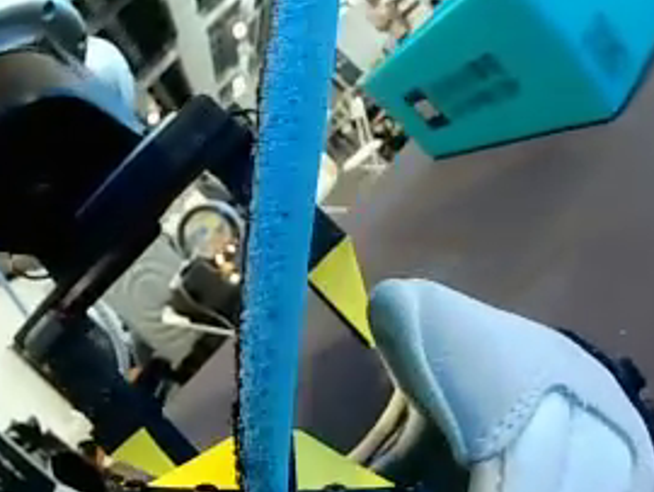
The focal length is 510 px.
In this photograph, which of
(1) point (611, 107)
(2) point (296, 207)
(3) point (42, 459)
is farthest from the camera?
(3) point (42, 459)

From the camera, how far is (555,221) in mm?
316

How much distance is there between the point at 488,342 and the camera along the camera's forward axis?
0.339ft

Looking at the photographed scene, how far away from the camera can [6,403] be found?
3.68 metres

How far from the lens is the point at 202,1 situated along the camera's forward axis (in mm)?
6620

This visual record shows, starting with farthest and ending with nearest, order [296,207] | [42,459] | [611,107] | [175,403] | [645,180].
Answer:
[42,459] → [175,403] → [611,107] → [645,180] → [296,207]

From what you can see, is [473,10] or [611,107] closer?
[611,107]

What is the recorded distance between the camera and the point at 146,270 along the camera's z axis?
299.7cm

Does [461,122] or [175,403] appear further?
[175,403]

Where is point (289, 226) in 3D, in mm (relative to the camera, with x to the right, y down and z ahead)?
(-5, -3, 70)

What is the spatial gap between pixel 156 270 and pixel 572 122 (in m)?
2.92

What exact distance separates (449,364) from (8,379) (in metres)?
4.96

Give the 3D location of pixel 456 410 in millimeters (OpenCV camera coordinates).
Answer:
(27, 33, 98)

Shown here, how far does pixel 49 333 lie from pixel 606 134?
374 millimetres

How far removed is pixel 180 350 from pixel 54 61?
3139 millimetres

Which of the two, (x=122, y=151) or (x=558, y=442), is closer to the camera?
(x=558, y=442)

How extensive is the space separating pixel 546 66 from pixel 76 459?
3.55m

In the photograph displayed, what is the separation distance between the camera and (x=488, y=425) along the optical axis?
0.305ft

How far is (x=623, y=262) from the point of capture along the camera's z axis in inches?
9.10

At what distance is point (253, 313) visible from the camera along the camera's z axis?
73 mm

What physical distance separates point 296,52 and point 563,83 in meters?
0.36

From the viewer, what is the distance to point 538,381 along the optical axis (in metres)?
0.10

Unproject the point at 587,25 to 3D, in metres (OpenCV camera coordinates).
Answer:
(0.201, -0.165, 0.326)
